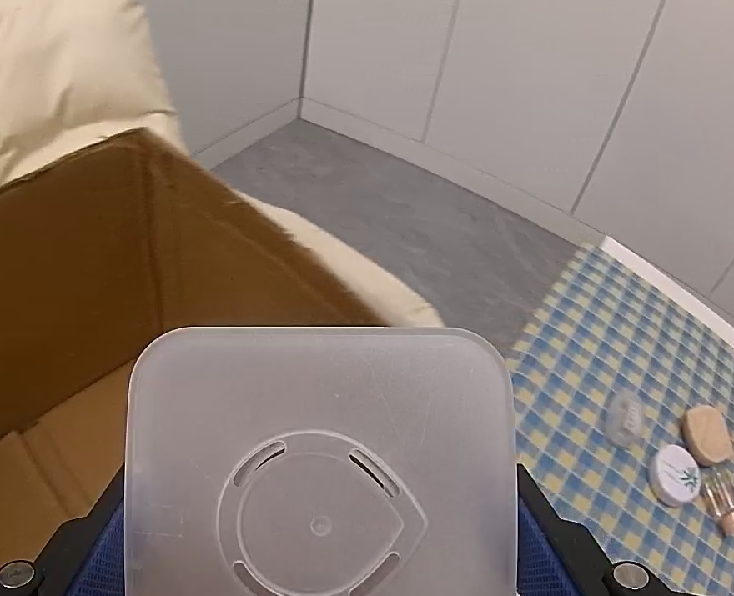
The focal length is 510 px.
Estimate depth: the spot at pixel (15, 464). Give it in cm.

Approx. 31.1 centimeters.

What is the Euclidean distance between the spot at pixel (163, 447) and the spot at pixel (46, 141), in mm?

Approx. 438 millimeters.

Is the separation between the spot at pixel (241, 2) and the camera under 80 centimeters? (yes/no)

No.

